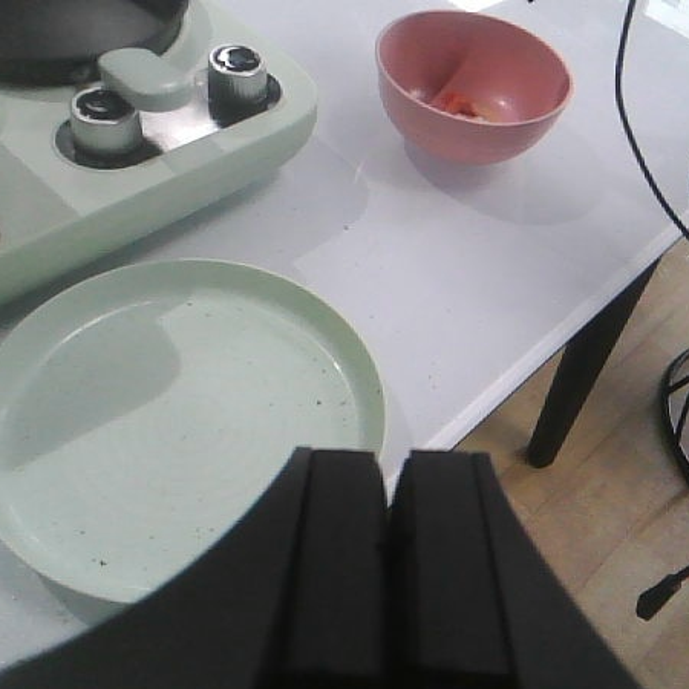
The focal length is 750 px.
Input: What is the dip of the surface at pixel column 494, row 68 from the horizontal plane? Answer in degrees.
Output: 58
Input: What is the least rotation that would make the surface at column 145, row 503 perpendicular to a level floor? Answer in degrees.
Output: 89
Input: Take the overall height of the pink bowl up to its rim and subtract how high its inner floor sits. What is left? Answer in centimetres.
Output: 5
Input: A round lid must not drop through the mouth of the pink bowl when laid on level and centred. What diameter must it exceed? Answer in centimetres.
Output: 13
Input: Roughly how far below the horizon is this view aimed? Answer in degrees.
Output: 52
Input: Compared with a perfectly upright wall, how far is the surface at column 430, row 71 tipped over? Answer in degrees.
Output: 35
